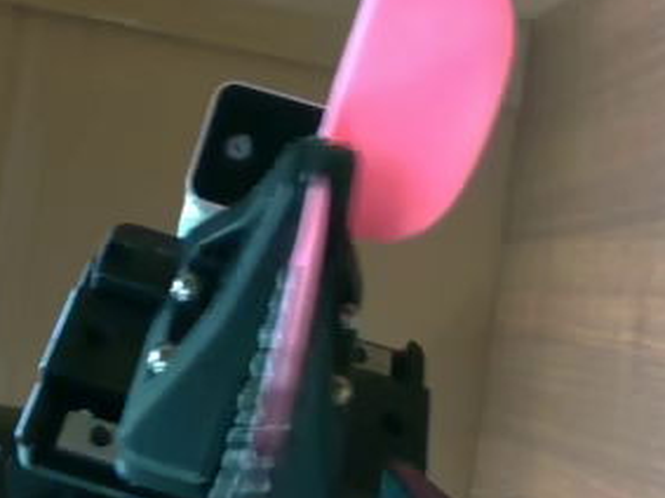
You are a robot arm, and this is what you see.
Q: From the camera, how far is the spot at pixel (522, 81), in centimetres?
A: 97.9 cm
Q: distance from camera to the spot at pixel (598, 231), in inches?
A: 31.5 in
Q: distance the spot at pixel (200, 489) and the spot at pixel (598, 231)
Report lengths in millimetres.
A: 696 mm
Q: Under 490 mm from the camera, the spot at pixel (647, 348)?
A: no
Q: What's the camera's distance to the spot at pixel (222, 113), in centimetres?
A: 23.8 cm
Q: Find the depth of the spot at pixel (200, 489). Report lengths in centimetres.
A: 16.9 cm
